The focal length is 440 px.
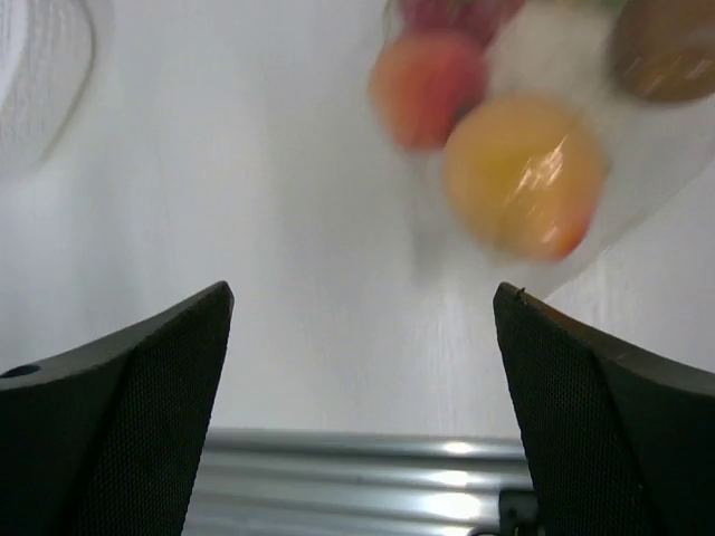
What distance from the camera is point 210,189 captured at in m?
0.421

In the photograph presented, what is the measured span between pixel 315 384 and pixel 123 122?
1.099 feet

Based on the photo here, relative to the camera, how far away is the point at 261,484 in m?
0.410

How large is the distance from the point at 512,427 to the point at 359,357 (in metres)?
0.135

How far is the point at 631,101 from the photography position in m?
0.314

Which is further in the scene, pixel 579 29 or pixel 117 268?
pixel 117 268

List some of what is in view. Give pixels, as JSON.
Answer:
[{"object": "clear zip-top bag", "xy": [626, 212]}]

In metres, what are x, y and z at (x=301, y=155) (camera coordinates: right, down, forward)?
(-0.055, -0.104, 0.393)

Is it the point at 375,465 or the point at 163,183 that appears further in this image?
the point at 163,183

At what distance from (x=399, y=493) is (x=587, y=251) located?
0.250 meters

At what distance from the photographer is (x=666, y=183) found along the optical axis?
310 millimetres

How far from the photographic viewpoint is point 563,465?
0.330ft

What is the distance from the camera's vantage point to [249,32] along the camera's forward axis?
406mm

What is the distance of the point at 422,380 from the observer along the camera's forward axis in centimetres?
36.3

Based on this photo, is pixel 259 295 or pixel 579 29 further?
pixel 259 295

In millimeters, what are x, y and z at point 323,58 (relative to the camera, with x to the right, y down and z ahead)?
(-35, -189, 385)

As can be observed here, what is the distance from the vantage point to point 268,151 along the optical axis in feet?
1.318

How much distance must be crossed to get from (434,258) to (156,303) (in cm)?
28.3
